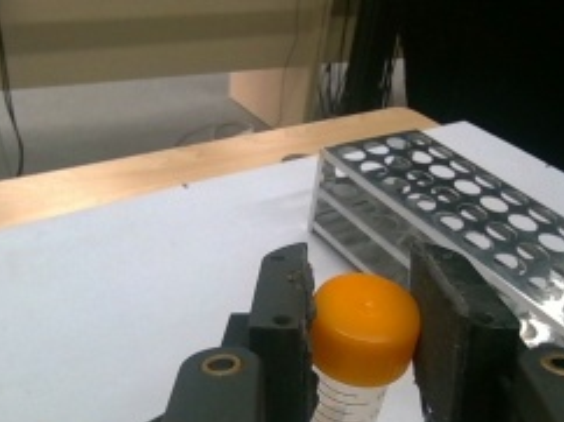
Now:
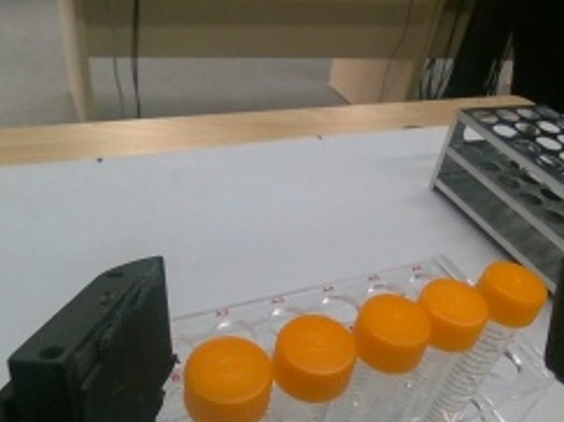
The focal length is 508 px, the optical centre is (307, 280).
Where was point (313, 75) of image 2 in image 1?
[212, 89]
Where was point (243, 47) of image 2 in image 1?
[128, 69]
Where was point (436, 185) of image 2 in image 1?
[314, 227]
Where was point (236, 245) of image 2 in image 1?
[80, 342]
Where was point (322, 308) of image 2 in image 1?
out of view
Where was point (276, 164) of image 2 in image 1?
[133, 226]
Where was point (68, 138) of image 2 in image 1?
out of view
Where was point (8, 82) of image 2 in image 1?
out of view
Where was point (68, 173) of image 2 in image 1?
out of view
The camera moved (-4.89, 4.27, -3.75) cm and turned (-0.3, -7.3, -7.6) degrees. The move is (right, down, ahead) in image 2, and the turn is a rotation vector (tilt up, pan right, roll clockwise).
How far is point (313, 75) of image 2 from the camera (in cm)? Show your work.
In image 1: (212, 89)
Lens distortion: small
Corrected for the turn = (212, 89) rotated by (0.3, 7.3, 7.6) degrees = (303, 82)
Parallax in x = 303 − 313 = -10 px
Pixels from centre = 303 − 307 = -4 px
Depth = (focal length × move right − pixels from centre × move ahead) ÷ parallax = (508 × (-4.89) − (-4) × (-3.75)) ÷ (-10) = (-2484.12 − 15) ÷ (-10) = -2499.12 ÷ (-10) = 249.9 cm
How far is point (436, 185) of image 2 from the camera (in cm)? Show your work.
In image 1: (314, 227)
Lens distortion: small
Corrected for the turn = (314, 227) rotated by (0.3, 7.3, 7.6) degrees = (386, 229)
Parallax in x = 386 − 436 = -50 px
Pixels from centre = 386 − 307 = 79 px
Depth = (focal length × move right − pixels from centre × move ahead) ÷ parallax = (508 × (-4.89) − 79 × (-3.75)) ÷ (-50) = (-2484.12 − (-296.25)) ÷ (-50) = -2187.87 ÷ (-50) = 43.8 cm
